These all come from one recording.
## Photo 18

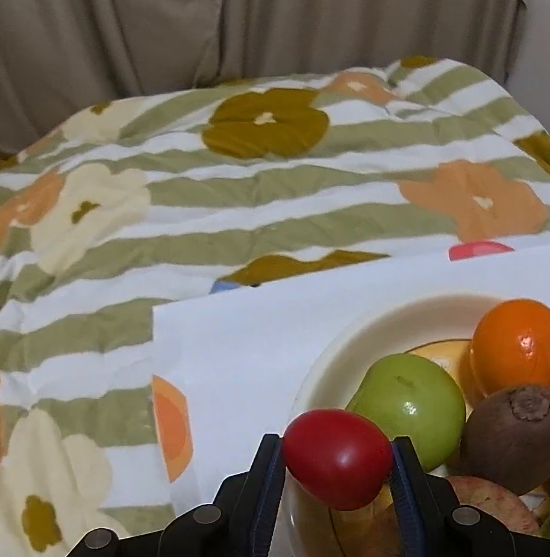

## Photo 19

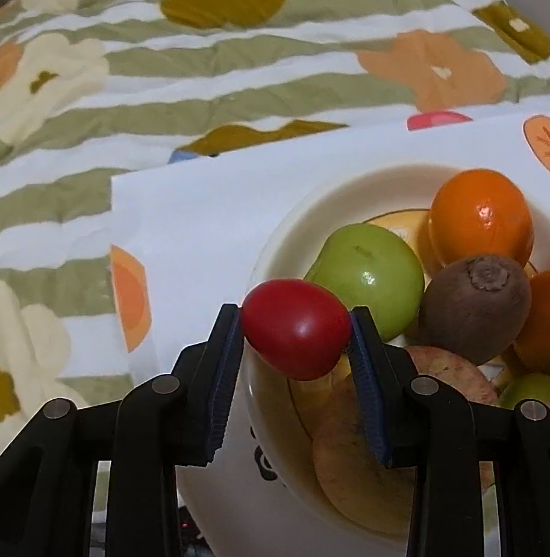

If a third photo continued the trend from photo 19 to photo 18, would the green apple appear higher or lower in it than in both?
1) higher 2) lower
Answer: 2) lower
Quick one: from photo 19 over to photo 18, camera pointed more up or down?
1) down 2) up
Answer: 2) up
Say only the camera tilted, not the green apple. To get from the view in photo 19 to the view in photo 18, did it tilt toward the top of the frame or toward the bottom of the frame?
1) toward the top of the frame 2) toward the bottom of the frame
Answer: 1) toward the top of the frame
